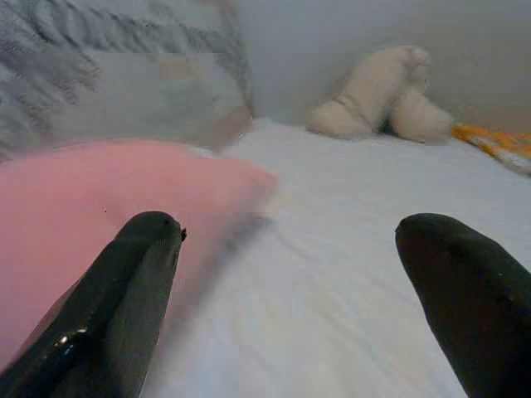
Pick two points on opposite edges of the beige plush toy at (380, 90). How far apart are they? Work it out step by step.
Actual size ≈ 21.9 cm
Edge pixels: (379, 126), (382, 51)
Size in the image = √((382 − 379)² + (126 − 51)²) = 75 px
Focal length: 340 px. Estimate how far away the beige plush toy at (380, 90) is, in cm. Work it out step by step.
Distance = focal length × actual size / size in the image = 340 × 21.9 / 75 = 99.3 cm
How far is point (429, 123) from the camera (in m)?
0.951
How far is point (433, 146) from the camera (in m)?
0.977
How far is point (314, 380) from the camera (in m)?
0.269
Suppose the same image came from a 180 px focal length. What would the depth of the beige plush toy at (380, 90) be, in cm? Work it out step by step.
Distance = focal length × actual size / size in the image = 180 × 21.9 / 75 = 52.6 cm
